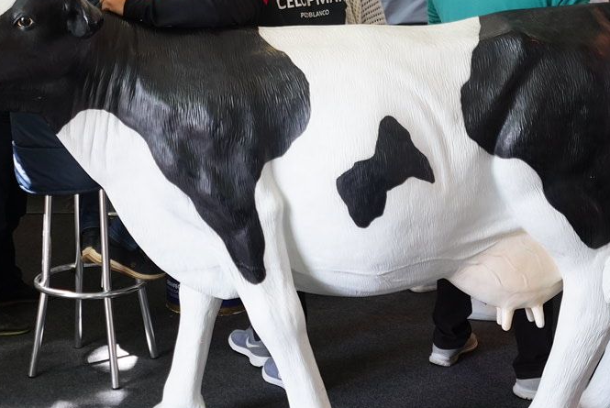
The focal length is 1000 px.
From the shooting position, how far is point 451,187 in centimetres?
249

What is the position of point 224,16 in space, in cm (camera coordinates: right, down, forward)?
(-22, -50, 265)

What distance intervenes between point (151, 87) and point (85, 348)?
1.53 m

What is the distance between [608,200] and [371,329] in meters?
1.53

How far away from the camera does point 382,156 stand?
2.42m

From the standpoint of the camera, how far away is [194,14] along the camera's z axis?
2556mm

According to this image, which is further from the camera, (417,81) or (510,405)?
(510,405)

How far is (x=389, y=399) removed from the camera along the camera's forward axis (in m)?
3.29

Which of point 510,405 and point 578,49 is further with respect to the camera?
point 510,405

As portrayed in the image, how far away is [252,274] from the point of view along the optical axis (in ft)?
8.24

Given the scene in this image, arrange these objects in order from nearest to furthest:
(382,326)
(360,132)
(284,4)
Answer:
(360,132)
(284,4)
(382,326)

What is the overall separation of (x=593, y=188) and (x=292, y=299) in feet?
2.64

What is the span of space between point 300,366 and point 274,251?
33 cm

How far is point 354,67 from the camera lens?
2445mm

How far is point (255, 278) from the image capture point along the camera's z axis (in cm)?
252

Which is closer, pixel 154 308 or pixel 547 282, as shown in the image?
pixel 547 282

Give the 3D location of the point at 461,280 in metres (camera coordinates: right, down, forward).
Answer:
(0.41, 0.20, 2.73)

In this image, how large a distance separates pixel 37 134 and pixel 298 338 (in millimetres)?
1142

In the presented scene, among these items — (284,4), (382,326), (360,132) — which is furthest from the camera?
(382,326)

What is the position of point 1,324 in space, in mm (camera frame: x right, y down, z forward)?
(-1146, 450, 3807)

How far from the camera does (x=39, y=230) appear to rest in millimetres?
5299

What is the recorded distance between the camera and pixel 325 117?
7.93 ft

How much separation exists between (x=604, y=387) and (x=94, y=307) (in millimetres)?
2032
